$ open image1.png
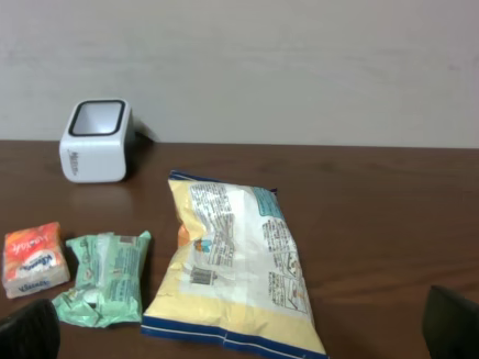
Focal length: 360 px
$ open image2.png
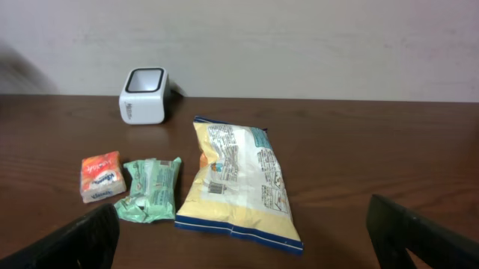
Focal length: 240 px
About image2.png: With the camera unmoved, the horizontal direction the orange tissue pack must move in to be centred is right.
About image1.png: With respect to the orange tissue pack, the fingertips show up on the right side of the frame.
